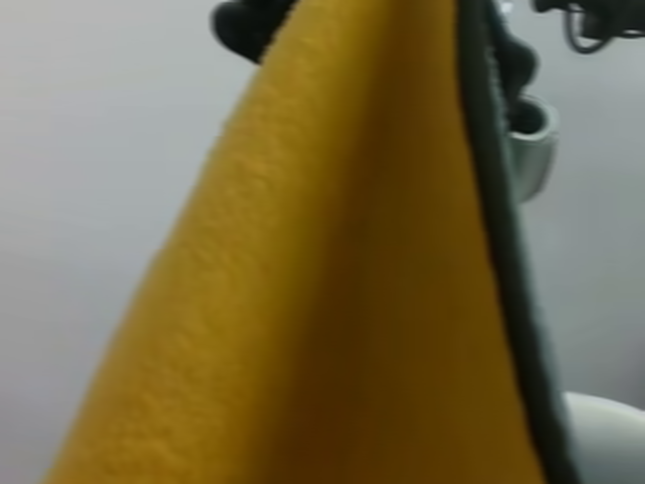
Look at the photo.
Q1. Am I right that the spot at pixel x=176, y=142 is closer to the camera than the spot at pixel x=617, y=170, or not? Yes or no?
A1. Yes

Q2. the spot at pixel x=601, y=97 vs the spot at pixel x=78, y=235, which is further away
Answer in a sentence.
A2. The spot at pixel x=601, y=97 is deeper.

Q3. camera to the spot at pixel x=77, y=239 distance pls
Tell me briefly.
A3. Roughly 29.0 inches.

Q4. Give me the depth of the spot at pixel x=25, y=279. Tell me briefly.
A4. About 28.6 inches from the camera.

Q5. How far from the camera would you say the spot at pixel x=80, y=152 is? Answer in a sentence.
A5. That's 29.2 inches.

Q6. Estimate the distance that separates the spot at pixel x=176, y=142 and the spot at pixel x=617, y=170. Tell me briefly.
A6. About 25.8 inches, straight-line.

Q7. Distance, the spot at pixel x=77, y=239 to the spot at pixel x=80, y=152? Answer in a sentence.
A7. The distance is about 2.3 inches.

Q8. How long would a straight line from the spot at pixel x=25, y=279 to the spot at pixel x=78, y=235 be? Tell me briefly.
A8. Just about 1.7 inches.

